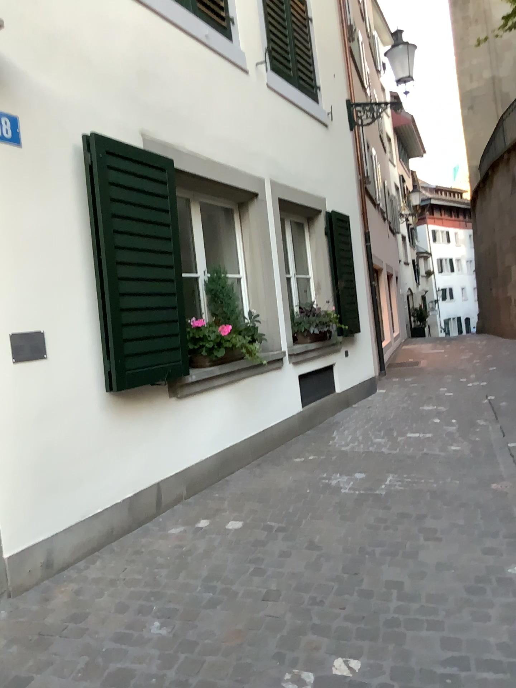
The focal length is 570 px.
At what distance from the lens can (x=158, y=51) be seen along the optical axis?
13.4ft

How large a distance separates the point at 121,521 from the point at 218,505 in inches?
26.0

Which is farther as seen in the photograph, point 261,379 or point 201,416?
point 261,379

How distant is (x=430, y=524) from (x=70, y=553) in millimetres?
1982

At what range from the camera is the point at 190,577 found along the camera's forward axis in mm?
2768

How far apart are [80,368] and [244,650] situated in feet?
5.71

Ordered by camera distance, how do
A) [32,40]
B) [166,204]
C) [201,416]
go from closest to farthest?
[32,40] < [166,204] < [201,416]

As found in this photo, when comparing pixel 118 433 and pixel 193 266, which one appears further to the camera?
pixel 193 266

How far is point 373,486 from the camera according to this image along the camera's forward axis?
3904 millimetres

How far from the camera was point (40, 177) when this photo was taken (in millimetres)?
3041

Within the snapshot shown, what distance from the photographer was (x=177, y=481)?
3926 millimetres

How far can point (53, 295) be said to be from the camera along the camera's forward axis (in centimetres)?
307

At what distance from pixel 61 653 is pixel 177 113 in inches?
139

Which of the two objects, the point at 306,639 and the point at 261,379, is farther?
the point at 261,379

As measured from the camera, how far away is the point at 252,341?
489 cm

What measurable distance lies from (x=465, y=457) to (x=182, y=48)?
3.82 meters

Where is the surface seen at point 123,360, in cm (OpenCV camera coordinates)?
(-80, 14, 345)

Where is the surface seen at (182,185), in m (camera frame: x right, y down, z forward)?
(-0.60, -1.23, 4.66)

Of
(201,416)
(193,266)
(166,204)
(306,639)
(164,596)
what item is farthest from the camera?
(193,266)

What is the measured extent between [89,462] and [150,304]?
104 cm

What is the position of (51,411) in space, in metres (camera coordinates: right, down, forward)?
(-1.08, 0.39, 3.01)

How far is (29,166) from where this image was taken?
298cm

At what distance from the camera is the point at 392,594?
252 cm
